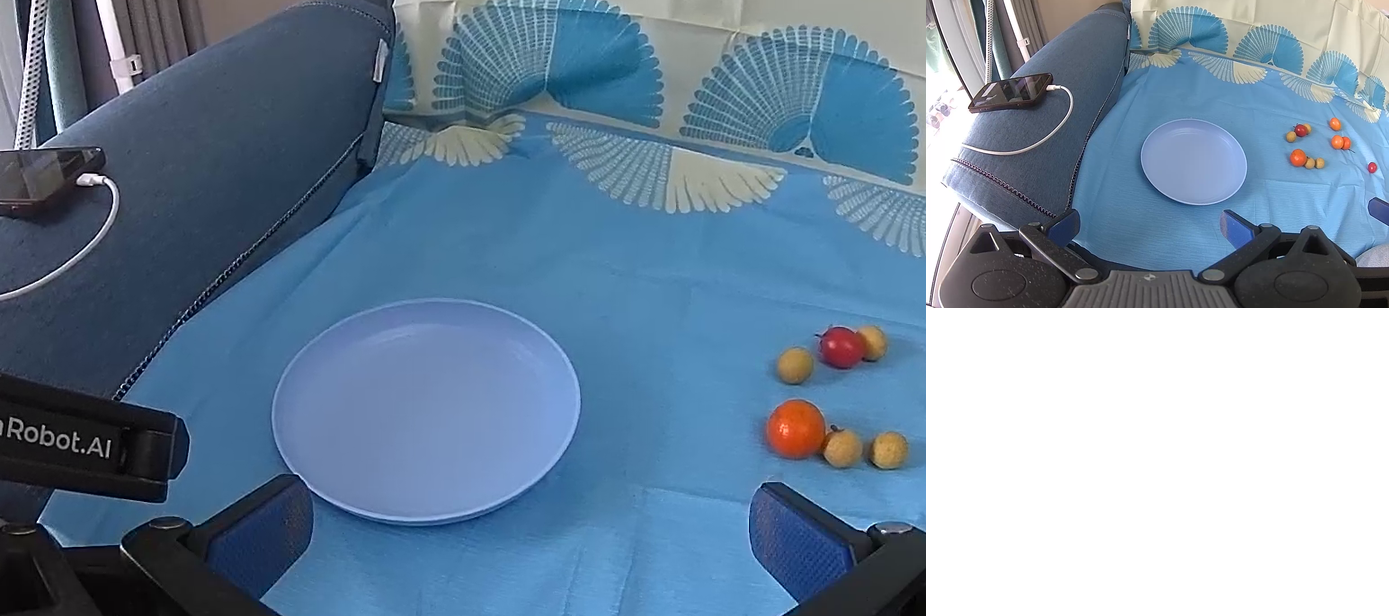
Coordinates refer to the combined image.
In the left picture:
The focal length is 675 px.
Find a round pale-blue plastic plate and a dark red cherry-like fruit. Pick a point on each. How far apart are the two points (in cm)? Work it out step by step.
Round pale-blue plastic plate: at (324, 435), depth ≈ 39.8 cm
Dark red cherry-like fruit: at (840, 348), depth ≈ 44.9 cm
Difference in the image plane ≈ 35.4 cm
Depth difference = 44.9 - 39.8 = 5.1 cm
Straight-line distance = sqrt(difference in the image plane^2 + depth difference^2) = sqrt(35.4^2 + 5.1^2) = 35.8 cm
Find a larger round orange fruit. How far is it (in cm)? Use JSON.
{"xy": [793, 427], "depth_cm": 38.6}
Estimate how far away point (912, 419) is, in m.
0.41
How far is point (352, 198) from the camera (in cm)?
64.2
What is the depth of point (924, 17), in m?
0.56
